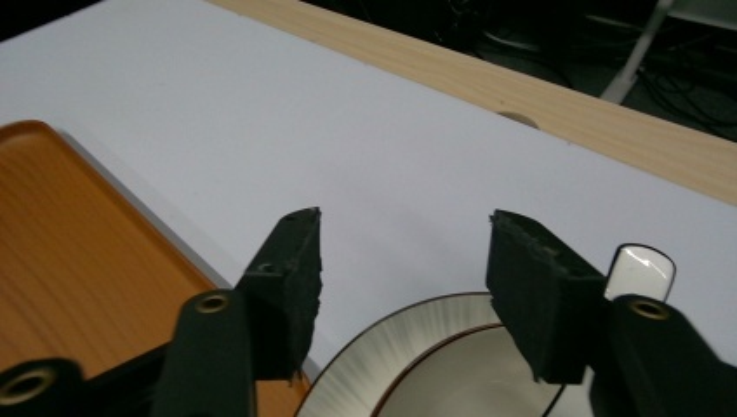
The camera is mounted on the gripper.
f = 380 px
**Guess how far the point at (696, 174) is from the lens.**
281 millimeters

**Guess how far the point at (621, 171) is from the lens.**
261 millimeters

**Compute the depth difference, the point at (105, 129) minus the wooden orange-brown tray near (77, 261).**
93 millimeters

